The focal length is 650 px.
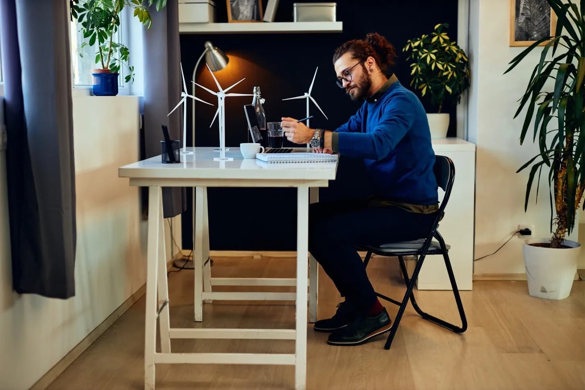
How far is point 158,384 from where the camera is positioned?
7.77 ft

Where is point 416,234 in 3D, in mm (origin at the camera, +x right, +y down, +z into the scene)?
(524, 167, 2721)

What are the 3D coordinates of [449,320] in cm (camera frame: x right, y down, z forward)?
(75, 60, 307)

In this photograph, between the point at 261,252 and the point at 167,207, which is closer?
the point at 167,207

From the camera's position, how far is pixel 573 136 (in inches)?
129

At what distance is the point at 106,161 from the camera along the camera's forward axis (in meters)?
2.94

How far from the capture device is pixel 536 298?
342 cm

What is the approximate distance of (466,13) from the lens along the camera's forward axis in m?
3.89

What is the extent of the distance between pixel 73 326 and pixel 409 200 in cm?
147

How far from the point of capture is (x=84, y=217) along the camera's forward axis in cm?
270

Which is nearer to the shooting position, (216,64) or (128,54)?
(128,54)

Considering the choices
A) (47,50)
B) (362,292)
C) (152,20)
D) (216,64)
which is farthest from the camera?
(216,64)

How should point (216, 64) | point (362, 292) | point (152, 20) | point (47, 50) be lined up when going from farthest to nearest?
point (216, 64), point (152, 20), point (362, 292), point (47, 50)

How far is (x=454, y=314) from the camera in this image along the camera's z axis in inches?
124

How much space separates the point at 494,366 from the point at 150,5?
229 cm

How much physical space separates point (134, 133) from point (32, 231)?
1.29 m

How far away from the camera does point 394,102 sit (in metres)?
2.62

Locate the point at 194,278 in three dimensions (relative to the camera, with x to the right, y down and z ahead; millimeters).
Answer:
(-489, 417, 3227)

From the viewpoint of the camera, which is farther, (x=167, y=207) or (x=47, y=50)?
(x=167, y=207)

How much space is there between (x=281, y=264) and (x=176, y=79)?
141 centimetres

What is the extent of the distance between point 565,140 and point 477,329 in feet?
3.75

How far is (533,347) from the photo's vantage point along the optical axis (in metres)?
2.71

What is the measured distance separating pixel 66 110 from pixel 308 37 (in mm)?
2329
